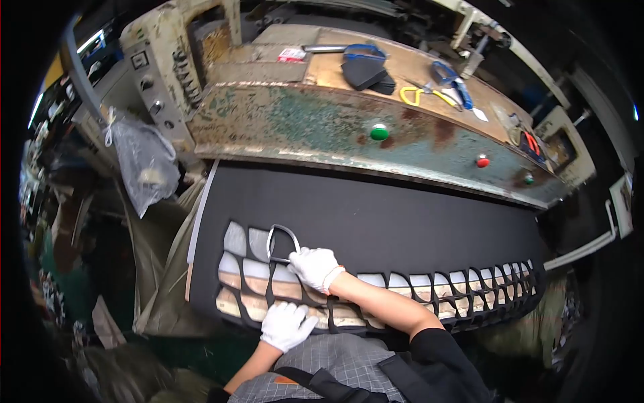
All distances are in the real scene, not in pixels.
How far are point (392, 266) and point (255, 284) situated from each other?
1.191 feet

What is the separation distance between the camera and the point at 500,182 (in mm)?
581

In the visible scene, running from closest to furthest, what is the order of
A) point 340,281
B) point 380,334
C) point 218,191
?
1. point 340,281
2. point 380,334
3. point 218,191

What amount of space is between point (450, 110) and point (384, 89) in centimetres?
20.0

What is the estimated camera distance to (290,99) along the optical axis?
0.365m

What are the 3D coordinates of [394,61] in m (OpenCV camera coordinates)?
(0.181, -0.431, 0.496)

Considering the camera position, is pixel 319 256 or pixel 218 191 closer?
pixel 319 256

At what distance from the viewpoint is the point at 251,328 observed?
404mm

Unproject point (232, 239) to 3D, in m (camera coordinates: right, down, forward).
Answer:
(-0.272, 0.097, 0.491)

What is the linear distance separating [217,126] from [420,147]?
50.9 cm

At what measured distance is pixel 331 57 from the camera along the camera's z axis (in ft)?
1.430

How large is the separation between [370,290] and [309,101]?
1.327 ft

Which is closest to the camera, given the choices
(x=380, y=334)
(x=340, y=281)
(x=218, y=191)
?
(x=340, y=281)

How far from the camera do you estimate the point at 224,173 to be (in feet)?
1.742

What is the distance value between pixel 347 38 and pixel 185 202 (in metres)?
0.777

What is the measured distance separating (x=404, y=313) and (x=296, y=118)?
47.1cm

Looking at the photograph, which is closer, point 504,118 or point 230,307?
point 230,307

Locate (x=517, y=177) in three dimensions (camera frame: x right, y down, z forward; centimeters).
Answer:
(68.7, -9.7, 54.2)

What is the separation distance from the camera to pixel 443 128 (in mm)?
409

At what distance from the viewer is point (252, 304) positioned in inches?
17.83

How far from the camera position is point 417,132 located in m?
0.432

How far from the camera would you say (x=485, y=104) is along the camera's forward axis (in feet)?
1.723

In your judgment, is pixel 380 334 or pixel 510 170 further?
pixel 510 170
